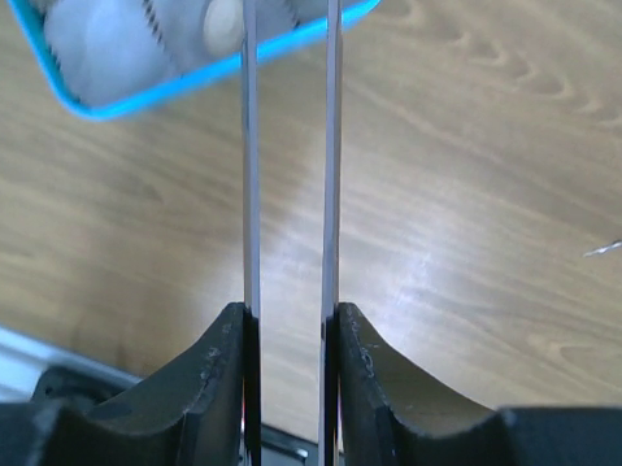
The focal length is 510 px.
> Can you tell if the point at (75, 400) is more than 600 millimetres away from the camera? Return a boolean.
False
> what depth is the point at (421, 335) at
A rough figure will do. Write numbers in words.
Three hundred sixty-eight millimetres.
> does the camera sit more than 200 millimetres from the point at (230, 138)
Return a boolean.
True
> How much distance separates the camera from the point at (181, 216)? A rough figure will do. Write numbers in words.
Three hundred thirty-three millimetres.
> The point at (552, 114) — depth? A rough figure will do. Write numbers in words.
Three hundred forty-two millimetres.
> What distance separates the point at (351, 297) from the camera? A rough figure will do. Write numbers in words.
Three hundred fifty-seven millimetres.
